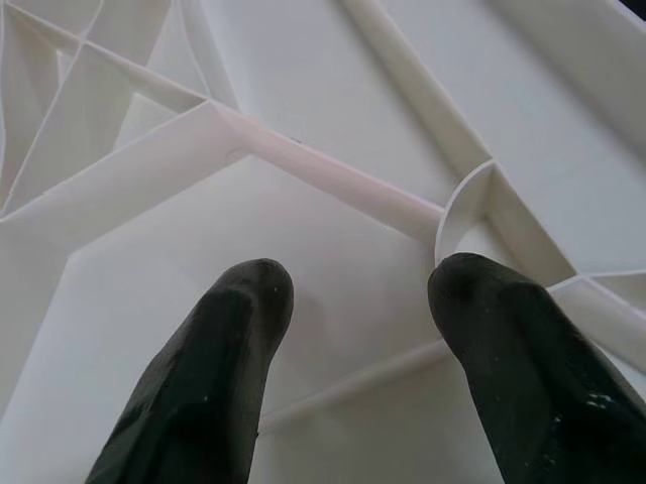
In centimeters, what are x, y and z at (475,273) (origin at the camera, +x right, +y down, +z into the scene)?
(3.0, 0.6, 8.4)

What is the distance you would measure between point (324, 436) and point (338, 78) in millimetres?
131

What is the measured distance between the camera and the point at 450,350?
0.102 m

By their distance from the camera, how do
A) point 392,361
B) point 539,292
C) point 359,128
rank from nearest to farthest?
point 539,292, point 392,361, point 359,128

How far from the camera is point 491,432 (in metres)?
0.077

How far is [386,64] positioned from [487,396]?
0.131m

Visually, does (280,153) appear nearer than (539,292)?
No

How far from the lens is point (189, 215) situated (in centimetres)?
16.0

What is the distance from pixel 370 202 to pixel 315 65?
0.073 meters

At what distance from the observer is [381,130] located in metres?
0.148

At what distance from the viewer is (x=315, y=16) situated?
0.601 feet

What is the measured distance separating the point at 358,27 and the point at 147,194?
0.112m

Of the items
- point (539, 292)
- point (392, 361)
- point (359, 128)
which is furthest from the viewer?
point (359, 128)

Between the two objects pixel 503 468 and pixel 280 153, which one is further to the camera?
pixel 280 153

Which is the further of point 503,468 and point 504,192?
point 504,192

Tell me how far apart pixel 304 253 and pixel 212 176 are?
0.053 m

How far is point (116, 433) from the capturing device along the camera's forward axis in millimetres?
61

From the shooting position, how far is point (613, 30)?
0.124 metres

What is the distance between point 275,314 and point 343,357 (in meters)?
0.033

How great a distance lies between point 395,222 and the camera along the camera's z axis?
0.431ft

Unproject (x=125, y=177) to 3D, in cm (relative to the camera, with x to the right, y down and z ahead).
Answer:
(-7.8, -2.5, 15.8)

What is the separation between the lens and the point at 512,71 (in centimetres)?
14.4

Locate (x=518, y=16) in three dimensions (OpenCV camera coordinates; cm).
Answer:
(7.1, -8.5, 15.1)
